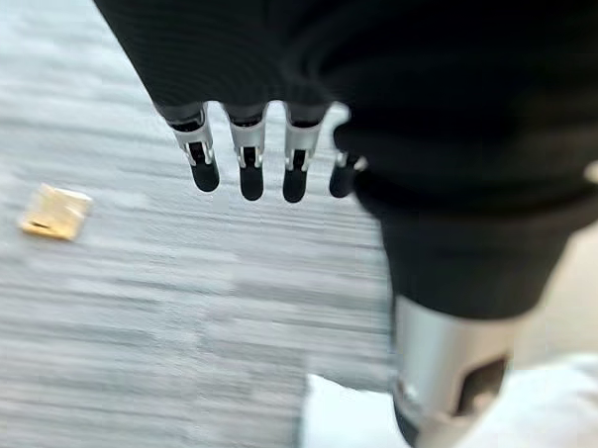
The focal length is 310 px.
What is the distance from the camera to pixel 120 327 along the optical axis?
1.753ft

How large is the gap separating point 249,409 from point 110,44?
986mm

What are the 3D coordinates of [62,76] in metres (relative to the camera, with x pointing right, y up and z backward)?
(-0.591, 0.368, -0.798)

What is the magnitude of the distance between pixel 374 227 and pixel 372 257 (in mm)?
77

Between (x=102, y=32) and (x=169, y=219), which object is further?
(x=102, y=32)

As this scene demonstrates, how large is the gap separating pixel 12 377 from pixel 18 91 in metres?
0.66

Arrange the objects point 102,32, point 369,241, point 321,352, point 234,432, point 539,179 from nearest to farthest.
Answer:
point 539,179 < point 234,432 < point 321,352 < point 369,241 < point 102,32

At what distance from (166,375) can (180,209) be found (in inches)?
13.00

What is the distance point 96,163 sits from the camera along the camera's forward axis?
0.69 metres

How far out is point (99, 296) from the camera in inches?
21.91

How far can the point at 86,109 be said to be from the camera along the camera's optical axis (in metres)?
0.76

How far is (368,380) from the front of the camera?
0.54 m

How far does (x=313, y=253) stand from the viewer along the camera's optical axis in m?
0.66

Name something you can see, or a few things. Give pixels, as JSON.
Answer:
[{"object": "small gold plate", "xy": [55, 211]}]

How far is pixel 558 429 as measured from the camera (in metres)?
0.21

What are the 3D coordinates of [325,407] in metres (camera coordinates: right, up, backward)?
(0.040, -0.285, -0.460)

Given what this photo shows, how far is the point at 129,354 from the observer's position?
0.52 metres

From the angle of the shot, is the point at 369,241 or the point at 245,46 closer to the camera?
the point at 245,46
